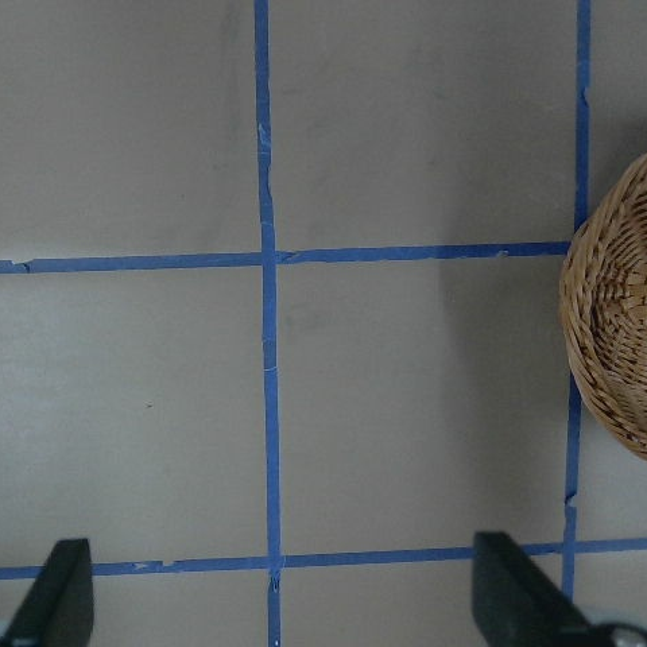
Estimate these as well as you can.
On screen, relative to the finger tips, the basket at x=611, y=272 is higher.
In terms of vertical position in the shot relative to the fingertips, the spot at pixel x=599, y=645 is further down.
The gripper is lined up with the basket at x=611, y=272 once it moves 26 cm right and 6 cm up.
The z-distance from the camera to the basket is 46 cm.
